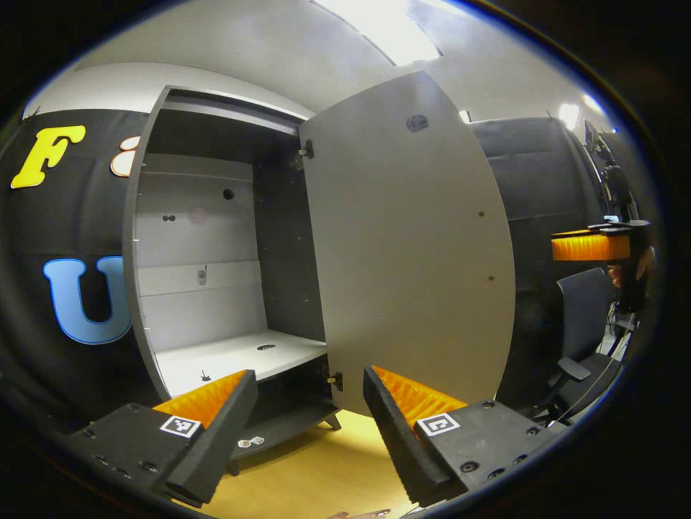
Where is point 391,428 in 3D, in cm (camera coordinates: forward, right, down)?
(7.9, 2.6, 8.8)

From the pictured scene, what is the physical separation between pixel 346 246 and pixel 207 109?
1.433 ft

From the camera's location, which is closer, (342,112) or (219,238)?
(342,112)

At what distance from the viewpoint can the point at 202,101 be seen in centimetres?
30.0

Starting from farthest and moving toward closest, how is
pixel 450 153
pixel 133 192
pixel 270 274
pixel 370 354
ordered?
pixel 270 274 → pixel 370 354 → pixel 450 153 → pixel 133 192

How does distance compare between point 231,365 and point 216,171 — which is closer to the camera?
point 231,365

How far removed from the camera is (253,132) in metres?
0.443

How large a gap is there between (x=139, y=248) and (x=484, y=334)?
0.706m

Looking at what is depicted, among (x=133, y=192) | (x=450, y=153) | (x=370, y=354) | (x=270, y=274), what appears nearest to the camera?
(x=133, y=192)

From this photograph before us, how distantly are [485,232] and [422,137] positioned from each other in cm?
19.5

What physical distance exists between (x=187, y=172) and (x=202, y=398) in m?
0.631

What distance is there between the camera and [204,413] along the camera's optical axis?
0.070 meters

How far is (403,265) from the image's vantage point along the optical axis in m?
0.361

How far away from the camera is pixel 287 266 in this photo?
0.544 m

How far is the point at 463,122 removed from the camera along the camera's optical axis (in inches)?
10.60

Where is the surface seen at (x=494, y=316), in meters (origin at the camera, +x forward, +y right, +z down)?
(0.280, 0.224, 0.092)

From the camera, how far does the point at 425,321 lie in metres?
0.342

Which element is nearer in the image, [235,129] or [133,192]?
[133,192]

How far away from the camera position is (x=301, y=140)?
47.8 centimetres

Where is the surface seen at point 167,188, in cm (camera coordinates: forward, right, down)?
(42.9, -44.1, -21.2)

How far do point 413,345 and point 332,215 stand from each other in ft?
1.011

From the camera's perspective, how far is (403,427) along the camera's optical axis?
0.073m

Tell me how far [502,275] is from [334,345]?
1.159ft
